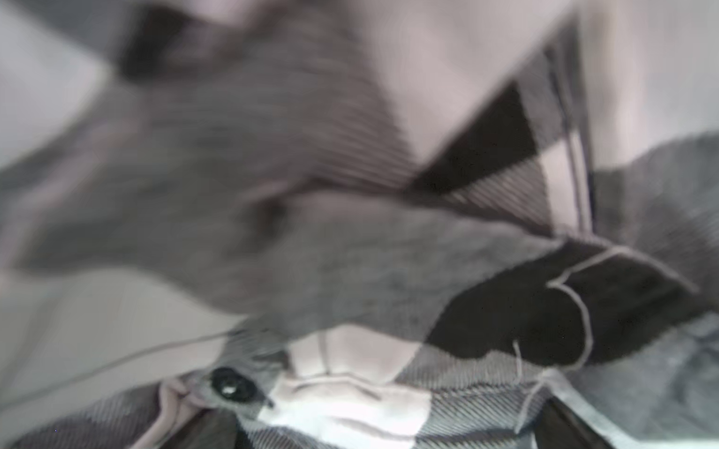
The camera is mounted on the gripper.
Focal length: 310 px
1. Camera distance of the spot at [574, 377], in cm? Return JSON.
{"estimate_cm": 8.3}
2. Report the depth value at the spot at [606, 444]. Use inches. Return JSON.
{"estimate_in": 2.7}
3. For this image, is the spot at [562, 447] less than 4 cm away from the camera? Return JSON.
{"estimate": false}
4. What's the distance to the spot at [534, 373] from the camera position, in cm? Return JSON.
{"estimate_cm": 8.0}
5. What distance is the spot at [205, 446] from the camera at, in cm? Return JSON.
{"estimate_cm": 7.9}
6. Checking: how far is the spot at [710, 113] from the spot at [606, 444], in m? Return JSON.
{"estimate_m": 0.072}
